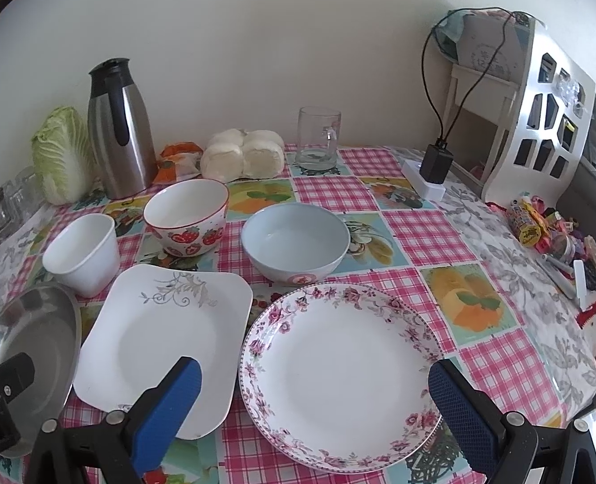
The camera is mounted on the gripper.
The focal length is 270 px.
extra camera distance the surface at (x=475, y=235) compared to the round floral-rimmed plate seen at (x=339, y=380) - 0.181 m
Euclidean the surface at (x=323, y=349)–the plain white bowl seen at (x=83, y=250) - 0.363 m
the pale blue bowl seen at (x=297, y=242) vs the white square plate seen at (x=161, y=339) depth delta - 0.083 m
